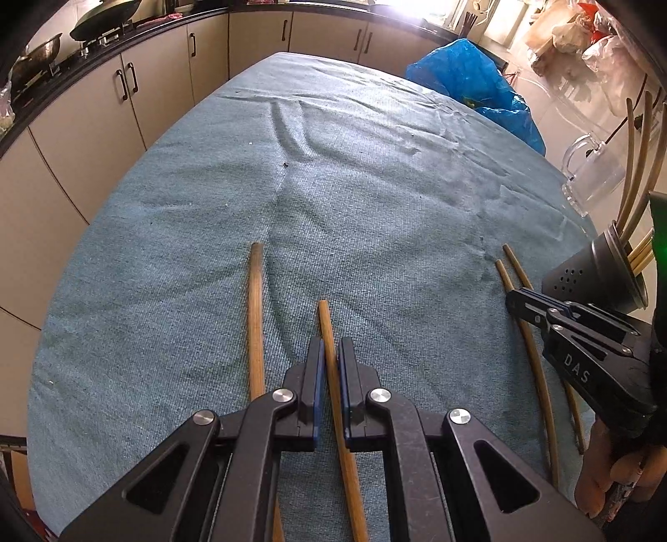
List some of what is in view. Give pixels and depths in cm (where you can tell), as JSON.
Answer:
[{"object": "blue cloth", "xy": [354, 179], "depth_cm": 18.8}, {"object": "chopstick", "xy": [339, 409]}]

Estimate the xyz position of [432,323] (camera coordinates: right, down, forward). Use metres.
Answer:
(0.063, 0.028, 0.148)

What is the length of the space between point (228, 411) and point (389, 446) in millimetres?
80

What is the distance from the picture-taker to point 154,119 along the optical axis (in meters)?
0.69

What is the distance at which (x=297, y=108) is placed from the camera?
225 mm

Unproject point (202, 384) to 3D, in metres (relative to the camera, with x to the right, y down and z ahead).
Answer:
(-0.064, 0.052, 0.108)

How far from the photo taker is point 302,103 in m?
0.23

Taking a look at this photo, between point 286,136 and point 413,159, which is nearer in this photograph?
point 286,136

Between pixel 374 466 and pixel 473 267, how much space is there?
15.4cm

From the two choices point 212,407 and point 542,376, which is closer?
point 212,407

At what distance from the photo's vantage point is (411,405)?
7.5cm

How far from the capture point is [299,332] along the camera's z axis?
13.0cm

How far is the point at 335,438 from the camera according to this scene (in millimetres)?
110

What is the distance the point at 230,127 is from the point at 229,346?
7.63 inches

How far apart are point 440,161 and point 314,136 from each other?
0.13m

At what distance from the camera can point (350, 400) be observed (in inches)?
3.04

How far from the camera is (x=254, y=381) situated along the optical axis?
0.364 ft

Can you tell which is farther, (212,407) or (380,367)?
(380,367)
